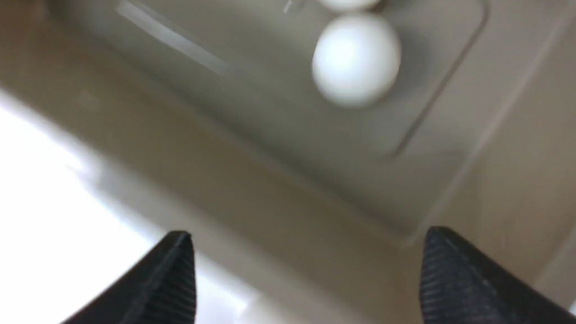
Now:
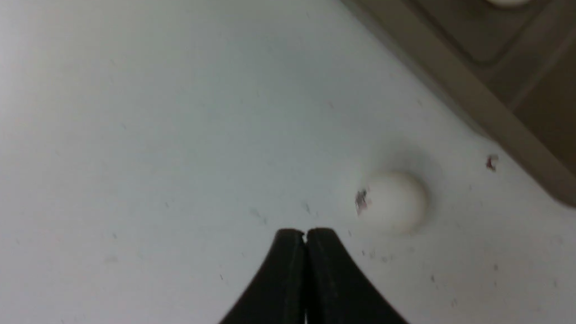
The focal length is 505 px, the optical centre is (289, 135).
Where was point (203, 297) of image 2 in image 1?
out of view
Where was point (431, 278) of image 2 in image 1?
out of view
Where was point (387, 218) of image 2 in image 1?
out of view
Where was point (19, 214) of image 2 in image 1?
out of view
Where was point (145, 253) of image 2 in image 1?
out of view
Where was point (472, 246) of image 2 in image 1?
out of view
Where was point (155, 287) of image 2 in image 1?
out of view
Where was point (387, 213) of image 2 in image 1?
out of view
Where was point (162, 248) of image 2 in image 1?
out of view
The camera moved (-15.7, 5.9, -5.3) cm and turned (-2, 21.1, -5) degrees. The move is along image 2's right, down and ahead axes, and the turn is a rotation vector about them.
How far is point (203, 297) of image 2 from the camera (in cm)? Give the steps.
In image 1: out of view, so can't triangulate
Depth by eye ≈ 28.3 cm
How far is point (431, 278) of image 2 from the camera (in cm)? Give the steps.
In image 1: out of view, so can't triangulate
Depth by eye ≈ 31.9 cm
